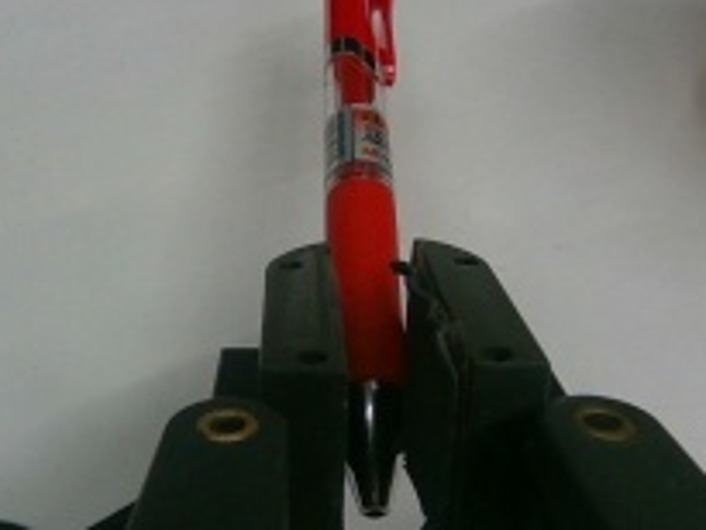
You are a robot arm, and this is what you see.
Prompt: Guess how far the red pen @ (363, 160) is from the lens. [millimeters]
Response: 128 millimeters

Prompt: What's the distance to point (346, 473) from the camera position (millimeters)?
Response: 89 millimeters

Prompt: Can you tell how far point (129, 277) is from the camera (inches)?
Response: 6.5 inches

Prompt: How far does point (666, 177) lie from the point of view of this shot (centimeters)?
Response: 19.7 centimeters

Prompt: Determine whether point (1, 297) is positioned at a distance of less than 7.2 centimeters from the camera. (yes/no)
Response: no

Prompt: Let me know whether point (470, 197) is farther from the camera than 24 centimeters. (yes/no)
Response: no

